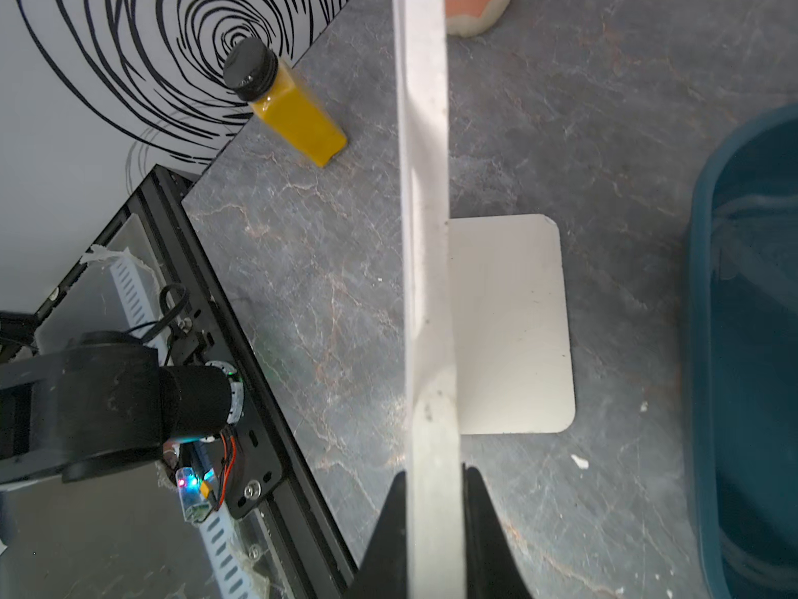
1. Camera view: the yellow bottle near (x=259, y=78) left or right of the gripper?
left
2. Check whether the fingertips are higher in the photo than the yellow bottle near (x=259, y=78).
no
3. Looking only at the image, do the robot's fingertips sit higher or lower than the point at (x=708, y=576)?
higher
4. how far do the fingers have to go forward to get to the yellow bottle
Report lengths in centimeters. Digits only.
23.7
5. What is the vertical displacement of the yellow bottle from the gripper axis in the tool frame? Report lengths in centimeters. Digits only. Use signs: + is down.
-10.7
